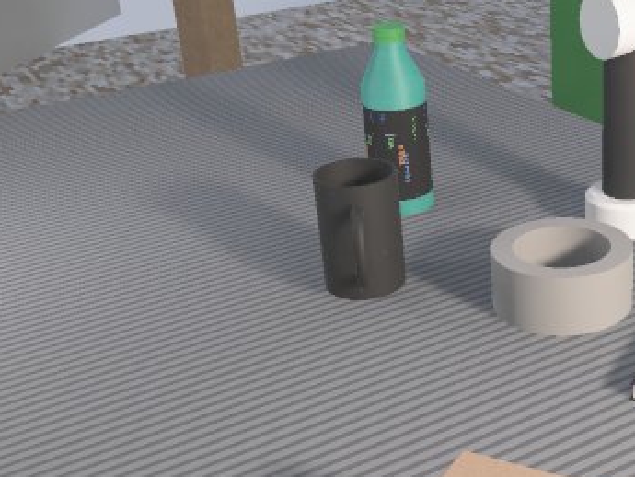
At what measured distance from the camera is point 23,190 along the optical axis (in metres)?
1.170

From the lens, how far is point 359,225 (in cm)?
79.4

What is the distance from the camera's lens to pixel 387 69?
953 millimetres

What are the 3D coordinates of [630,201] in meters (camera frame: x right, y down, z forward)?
(0.271, -0.033, 0.885)

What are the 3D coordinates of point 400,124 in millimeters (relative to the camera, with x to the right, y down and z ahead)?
(77, -105, 964)

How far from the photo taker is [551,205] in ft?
3.228

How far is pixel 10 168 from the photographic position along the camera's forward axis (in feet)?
4.070

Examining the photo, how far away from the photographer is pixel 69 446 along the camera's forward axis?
0.712 metres

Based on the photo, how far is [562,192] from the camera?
1010mm

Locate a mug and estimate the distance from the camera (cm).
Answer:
(359, 227), 79.3 cm

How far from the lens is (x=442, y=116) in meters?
1.262
